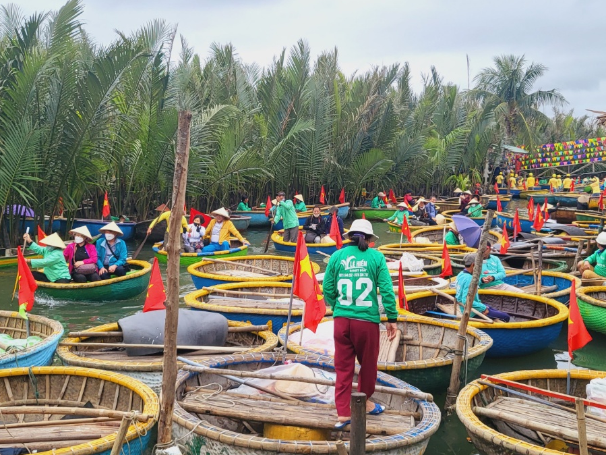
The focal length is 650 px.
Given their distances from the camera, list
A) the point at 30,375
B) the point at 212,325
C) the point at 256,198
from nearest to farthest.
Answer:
1. the point at 30,375
2. the point at 212,325
3. the point at 256,198

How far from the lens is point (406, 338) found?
741 centimetres

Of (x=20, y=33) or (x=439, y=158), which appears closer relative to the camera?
(x=20, y=33)

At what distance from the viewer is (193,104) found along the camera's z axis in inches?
735

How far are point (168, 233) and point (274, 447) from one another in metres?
1.57

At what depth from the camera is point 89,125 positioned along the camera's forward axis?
14.1m

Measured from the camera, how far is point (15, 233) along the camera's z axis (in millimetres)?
14740

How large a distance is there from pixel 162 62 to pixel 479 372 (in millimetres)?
12310

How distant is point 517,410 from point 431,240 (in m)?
12.6

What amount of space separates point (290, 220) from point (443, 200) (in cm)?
1257

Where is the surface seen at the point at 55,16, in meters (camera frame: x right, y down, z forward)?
(-5.83, -4.96, 15.72)

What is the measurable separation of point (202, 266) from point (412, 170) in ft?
62.6

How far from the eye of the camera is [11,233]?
581 inches

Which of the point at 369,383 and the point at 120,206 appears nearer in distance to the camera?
the point at 369,383

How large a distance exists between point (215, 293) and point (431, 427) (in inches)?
208

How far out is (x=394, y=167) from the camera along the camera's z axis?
27440 mm

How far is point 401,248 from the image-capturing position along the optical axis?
1419 cm

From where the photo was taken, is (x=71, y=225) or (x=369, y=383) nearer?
(x=369, y=383)

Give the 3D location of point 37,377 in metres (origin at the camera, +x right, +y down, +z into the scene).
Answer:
(-2.34, 1.32, 5.71)

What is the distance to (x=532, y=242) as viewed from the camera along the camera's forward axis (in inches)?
560

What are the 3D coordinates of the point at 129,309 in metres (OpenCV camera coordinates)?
(-2.92, 1.38, 10.92)

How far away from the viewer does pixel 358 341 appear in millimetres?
4892

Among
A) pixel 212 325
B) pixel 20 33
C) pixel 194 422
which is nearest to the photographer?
pixel 194 422
